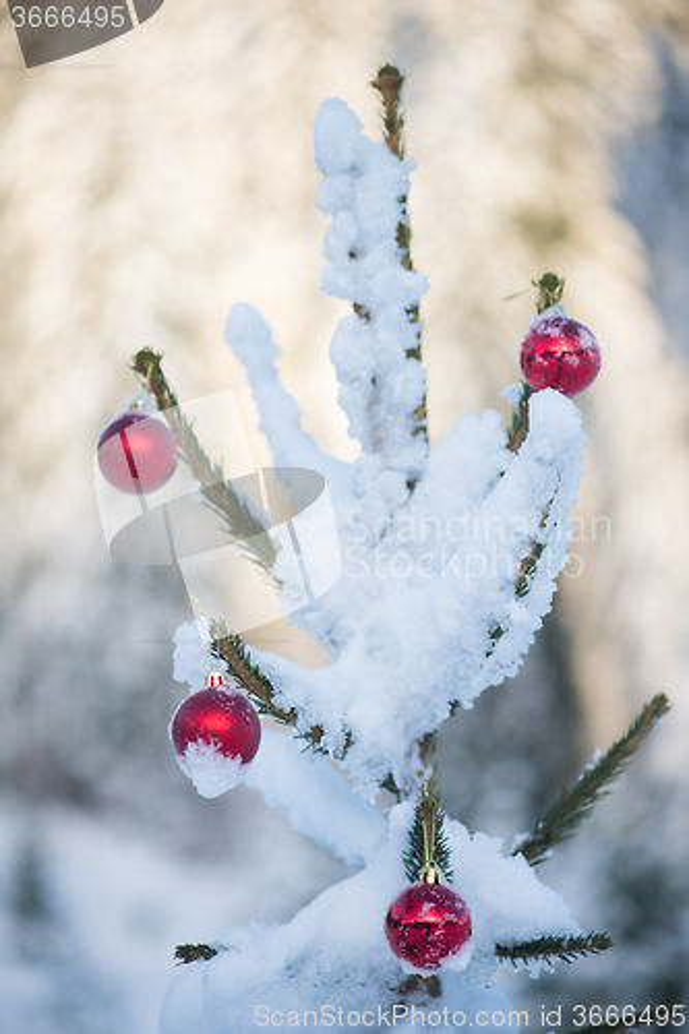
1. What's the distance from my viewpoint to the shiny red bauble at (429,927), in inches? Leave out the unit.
22.9
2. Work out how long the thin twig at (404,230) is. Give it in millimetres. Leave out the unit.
288
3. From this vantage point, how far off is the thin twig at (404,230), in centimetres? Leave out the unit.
70.5
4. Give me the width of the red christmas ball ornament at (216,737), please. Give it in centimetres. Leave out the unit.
6.0
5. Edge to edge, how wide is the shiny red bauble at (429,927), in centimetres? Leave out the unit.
5.7
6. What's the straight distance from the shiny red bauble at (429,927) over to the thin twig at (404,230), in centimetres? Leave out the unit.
51.3
